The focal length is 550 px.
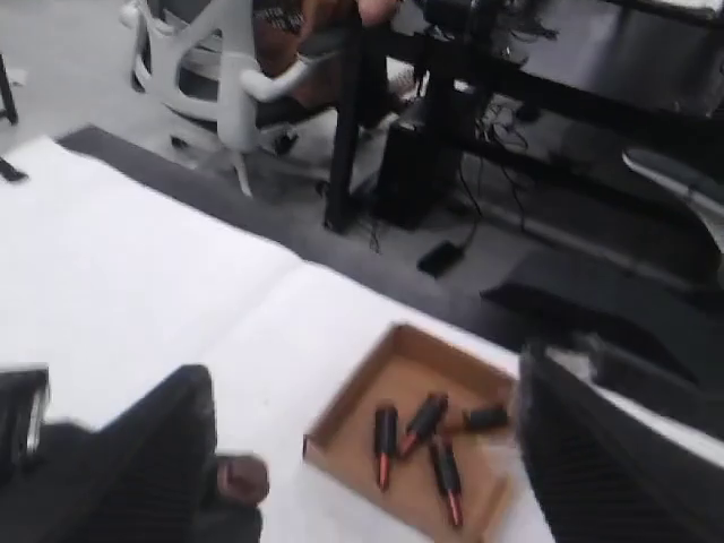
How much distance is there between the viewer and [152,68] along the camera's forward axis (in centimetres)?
149.0

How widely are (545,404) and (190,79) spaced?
5.088 feet

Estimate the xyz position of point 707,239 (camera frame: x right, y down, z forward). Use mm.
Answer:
(1209, -27, 1959)

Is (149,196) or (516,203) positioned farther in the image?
(516,203)

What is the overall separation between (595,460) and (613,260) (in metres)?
1.987

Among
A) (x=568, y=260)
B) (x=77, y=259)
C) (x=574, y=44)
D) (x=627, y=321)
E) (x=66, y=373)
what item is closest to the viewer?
(x=66, y=373)

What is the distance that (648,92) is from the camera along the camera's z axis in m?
1.193

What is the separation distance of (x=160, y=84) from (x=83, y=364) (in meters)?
1.168

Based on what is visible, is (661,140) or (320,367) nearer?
(320,367)

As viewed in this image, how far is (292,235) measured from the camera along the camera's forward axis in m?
0.676

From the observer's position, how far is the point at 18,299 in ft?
1.785

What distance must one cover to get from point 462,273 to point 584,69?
0.712 m

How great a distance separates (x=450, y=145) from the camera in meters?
1.921

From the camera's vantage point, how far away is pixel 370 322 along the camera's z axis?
58.2 cm

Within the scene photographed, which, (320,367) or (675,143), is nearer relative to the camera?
(320,367)

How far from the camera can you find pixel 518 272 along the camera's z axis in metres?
1.154

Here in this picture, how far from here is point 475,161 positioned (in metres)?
2.278

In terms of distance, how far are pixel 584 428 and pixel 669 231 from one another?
2264mm

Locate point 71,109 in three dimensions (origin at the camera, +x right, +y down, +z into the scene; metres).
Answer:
(-1.137, -0.540, 2.194)

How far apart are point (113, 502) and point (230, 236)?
0.595 m

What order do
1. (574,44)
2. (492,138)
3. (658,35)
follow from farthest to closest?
(492,138), (658,35), (574,44)

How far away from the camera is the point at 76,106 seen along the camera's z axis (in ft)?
7.257

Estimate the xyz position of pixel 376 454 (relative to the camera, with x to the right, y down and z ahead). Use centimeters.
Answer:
(1.2, 17.1, 46.1)
